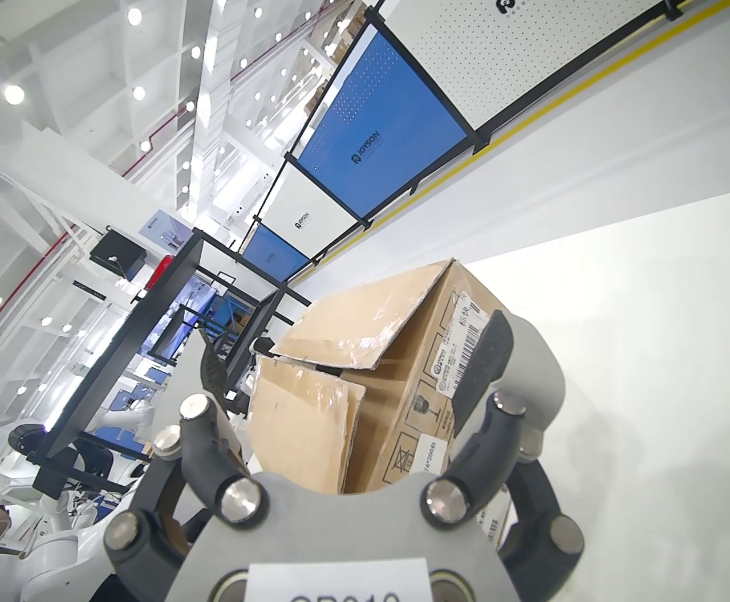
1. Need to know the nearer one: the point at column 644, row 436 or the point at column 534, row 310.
the point at column 644, row 436
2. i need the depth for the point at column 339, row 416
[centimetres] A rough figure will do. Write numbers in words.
eighteen centimetres
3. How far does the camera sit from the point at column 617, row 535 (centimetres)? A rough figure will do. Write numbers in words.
seventeen centimetres
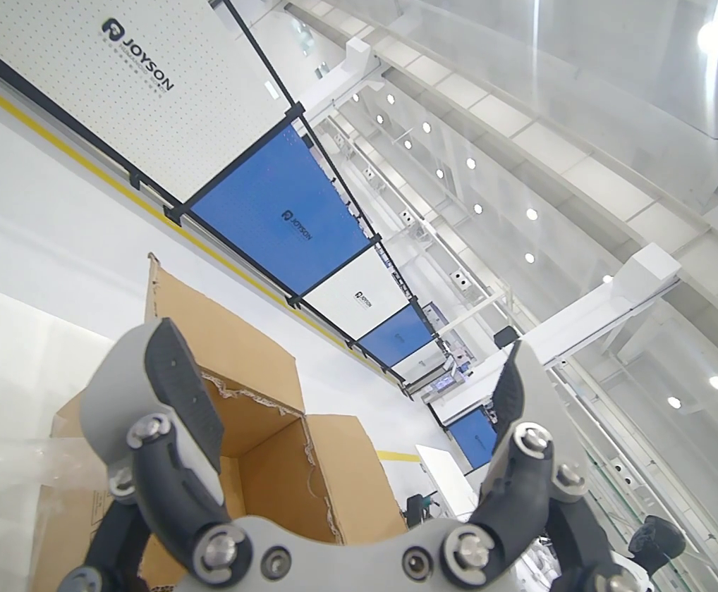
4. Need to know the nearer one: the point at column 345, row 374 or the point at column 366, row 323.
the point at column 345, row 374
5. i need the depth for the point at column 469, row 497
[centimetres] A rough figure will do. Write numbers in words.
one hundred ninety-three centimetres
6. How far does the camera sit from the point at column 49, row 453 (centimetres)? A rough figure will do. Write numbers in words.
thirty-three centimetres
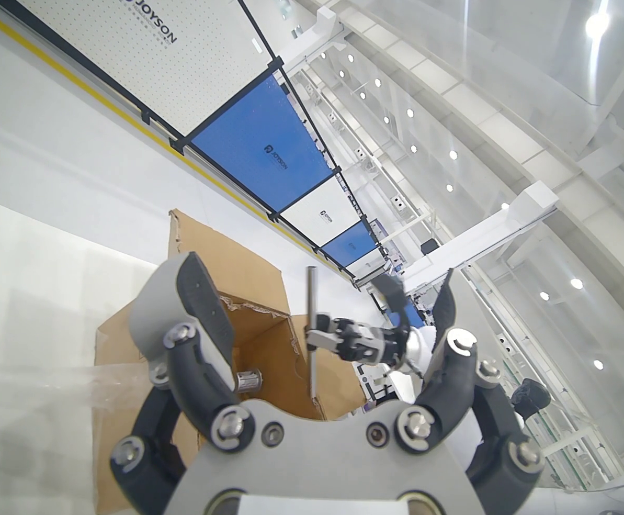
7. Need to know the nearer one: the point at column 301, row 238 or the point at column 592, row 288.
the point at column 301, row 238
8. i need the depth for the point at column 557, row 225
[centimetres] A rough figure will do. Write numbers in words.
six hundred forty-seven centimetres
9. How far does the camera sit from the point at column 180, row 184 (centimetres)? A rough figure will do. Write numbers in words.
two hundred three centimetres
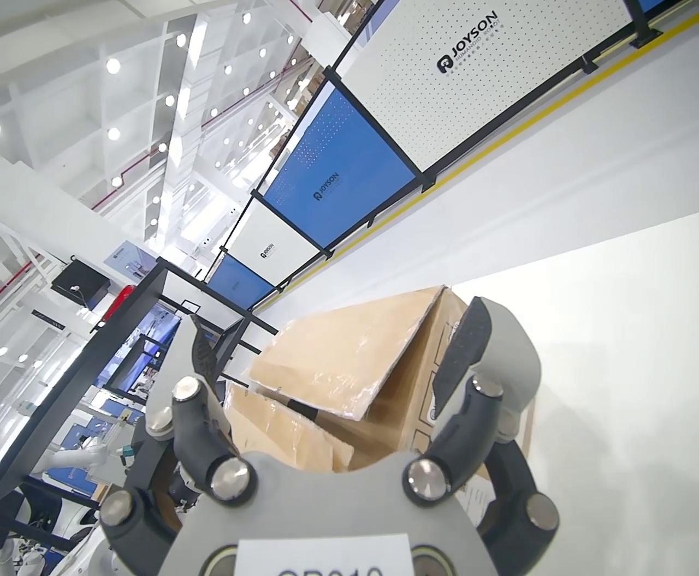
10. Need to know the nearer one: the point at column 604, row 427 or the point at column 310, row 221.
the point at column 604, row 427
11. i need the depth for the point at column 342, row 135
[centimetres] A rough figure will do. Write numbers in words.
two hundred seventeen centimetres
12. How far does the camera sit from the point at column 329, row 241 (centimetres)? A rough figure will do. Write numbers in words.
three hundred thirteen centimetres
